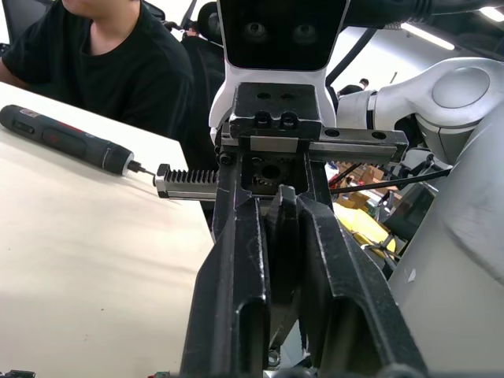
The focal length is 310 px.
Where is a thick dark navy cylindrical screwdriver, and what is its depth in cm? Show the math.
Pixel: (100, 153)
Opposite edges: (71, 155), (81, 130)
Apparent size = sqrt((81 - 71)^2 + (155 - 130)^2) = 27 px
True size: about 3.7 cm
Depth = focal length * true size / apparent size = 310 * 3.7 / 27 = 42.5 cm
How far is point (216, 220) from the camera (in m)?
0.12
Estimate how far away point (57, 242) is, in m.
0.29
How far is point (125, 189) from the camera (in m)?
0.42
